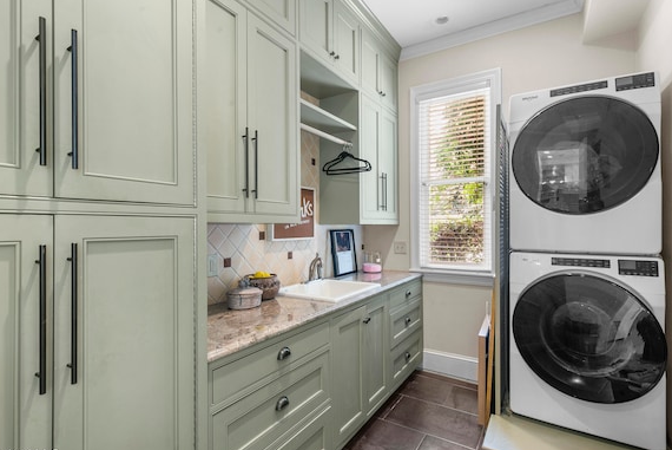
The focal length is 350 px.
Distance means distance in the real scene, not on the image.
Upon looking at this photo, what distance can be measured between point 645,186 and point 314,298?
5.65ft

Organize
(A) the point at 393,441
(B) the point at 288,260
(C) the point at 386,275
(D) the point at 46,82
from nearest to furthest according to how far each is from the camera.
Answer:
(D) the point at 46,82 → (A) the point at 393,441 → (B) the point at 288,260 → (C) the point at 386,275

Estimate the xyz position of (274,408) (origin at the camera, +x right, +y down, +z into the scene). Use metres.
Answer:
(-0.26, 0.78, 1.47)

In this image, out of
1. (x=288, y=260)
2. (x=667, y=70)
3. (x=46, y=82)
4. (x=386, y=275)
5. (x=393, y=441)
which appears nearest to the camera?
(x=46, y=82)

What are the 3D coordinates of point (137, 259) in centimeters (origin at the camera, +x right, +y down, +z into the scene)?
(-56, 10, 98)

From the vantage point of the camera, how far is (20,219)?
759mm

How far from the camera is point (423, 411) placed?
8.01 ft

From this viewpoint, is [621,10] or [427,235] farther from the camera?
[427,235]

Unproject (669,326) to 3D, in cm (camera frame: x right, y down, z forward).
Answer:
(161, 49, 168)

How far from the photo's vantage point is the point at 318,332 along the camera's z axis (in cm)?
173

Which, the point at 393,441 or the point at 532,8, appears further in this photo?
the point at 532,8

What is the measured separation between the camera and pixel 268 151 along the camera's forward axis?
1.74 m

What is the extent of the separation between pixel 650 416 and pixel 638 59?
2169mm

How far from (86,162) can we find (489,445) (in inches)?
75.8

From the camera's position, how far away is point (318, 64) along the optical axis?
2.16 metres

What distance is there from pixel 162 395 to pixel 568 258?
1.85 meters

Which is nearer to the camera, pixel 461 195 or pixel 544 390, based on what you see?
pixel 544 390

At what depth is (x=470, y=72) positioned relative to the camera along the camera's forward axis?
115 inches

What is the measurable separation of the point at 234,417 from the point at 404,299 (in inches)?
69.2

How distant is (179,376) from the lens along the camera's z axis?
107cm

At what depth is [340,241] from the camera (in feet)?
9.87

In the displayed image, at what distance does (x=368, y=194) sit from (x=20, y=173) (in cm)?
222

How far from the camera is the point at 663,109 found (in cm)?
174
